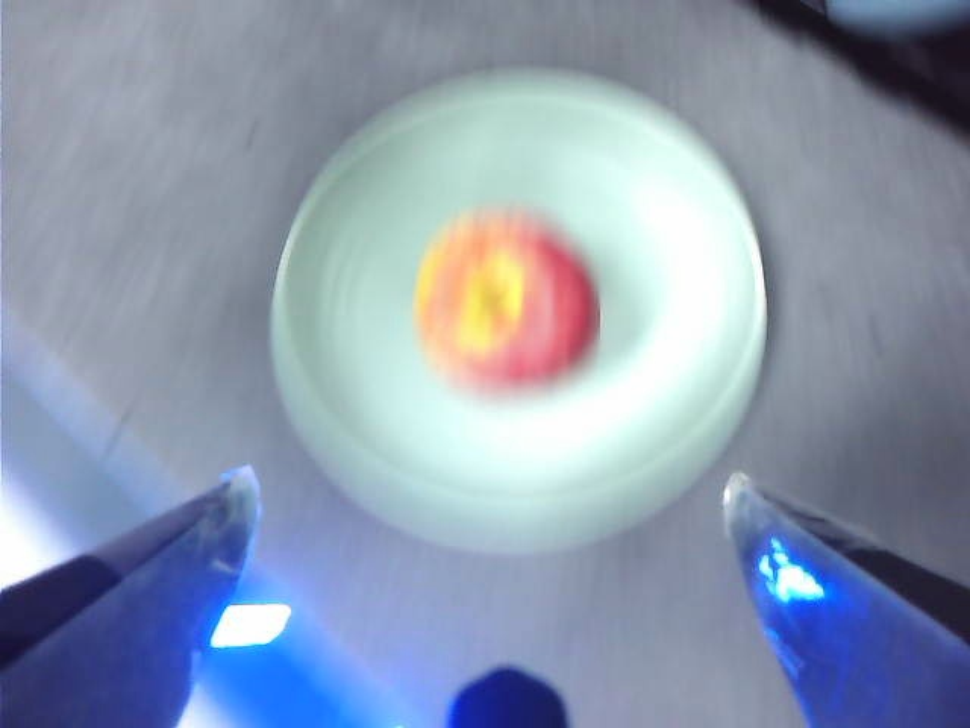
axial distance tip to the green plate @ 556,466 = 14 centimetres.
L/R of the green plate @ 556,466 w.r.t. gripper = Right.
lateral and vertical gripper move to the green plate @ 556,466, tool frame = Right 3 centimetres, then down 7 centimetres.
